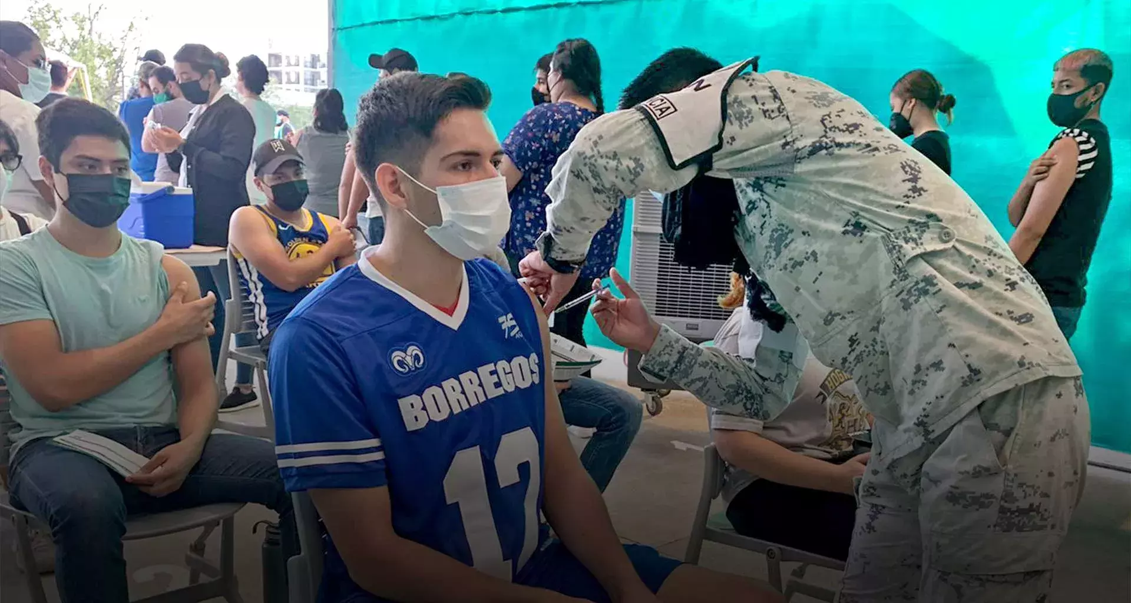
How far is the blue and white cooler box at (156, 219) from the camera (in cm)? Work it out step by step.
Edges: (118, 222), (193, 222)
True span ≈ 28.6 cm
Span in the image = 193 − 118 = 75 px
Focal length ≈ 870 px
Depth = focal length × true span ÷ span in the image = 870 × 28.6 ÷ 75 = 331.8 cm
